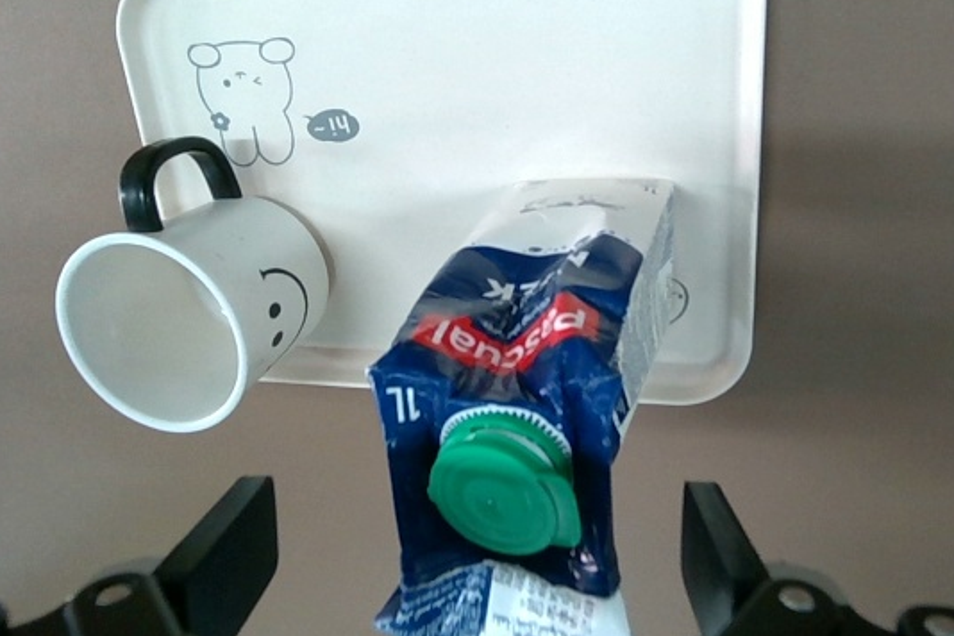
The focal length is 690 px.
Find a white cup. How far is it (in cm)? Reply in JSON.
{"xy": [179, 311], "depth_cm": 35.4}
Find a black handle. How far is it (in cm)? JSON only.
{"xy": [140, 172], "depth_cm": 29.6}
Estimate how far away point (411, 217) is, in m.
0.35
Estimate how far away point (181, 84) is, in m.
0.35
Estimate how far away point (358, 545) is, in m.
0.43
